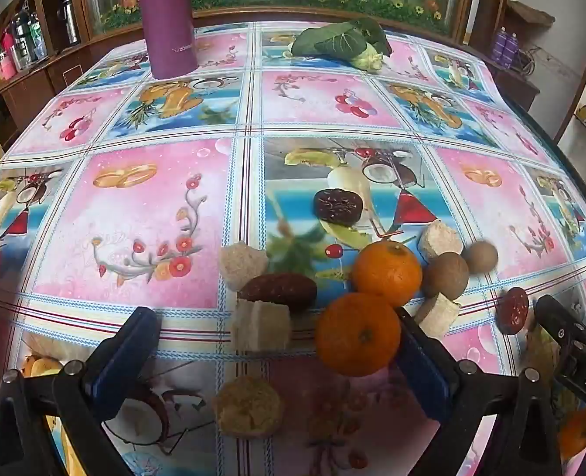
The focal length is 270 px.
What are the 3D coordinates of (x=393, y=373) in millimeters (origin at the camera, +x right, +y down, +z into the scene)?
(45, 60, 103)

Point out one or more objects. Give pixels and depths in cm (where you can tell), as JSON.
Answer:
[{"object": "pale cut block", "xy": [261, 325], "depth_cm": 9.5}, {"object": "brown round kiwi-like fruit", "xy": [447, 275], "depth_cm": 10.8}, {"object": "tall purple metal flask", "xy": [168, 7]}, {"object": "desk", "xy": [152, 216], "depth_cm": 14.2}, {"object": "dark red wrinkled date", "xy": [279, 291], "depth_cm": 10.6}]

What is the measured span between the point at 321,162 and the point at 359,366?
133 millimetres

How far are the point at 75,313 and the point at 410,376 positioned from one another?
0.519 feet

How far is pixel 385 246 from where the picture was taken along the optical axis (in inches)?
4.58

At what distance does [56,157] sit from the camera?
6.81 inches

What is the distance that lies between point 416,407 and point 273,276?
0.294 ft

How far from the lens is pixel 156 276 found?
0.121 meters

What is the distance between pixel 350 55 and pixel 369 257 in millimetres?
309

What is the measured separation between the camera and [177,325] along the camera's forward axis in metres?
0.109

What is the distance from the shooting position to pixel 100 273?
11.8cm

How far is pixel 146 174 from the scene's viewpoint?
0.162m

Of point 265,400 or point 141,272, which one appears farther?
point 141,272

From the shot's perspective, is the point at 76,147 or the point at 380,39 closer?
the point at 76,147

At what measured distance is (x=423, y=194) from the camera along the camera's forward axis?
168 millimetres

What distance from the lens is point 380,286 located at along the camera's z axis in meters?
0.104

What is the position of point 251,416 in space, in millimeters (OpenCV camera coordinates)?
(-13, 62, 77)

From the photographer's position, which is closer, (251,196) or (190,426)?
(190,426)
